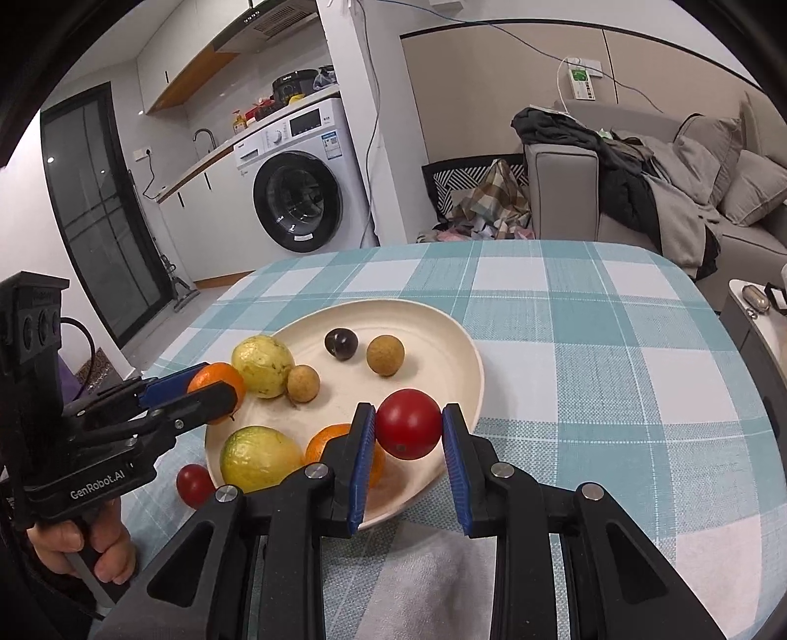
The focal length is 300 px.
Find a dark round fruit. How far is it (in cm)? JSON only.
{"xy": [340, 340], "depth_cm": 23.0}
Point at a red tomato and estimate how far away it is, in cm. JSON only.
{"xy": [408, 425], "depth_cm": 11.1}
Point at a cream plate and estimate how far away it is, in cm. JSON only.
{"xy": [441, 365], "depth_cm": 21.0}
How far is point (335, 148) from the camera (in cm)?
95.6
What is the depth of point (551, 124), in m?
0.64
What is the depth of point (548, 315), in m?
0.24
